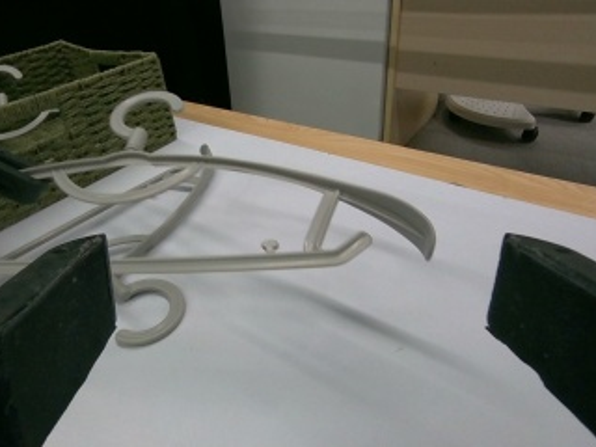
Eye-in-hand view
Which has the larger distance to the camera, the point at 475,315 or the point at 513,336? Tell me briefly.
The point at 475,315, I'd say.
Looking at this photo, what's the depth of the point at 380,25? Answer in a sentence.
It's 55.0 inches away.
Compute the depth of the point at 43,107 in camera coordinates. Answer in a sentence.
It's 16.3 inches away.
does the point at 41,231 sit closer to the lens than the point at 272,388 does
No.
What's the depth to the point at 198,114? Answer in a sentence.
Its depth is about 26.7 inches.
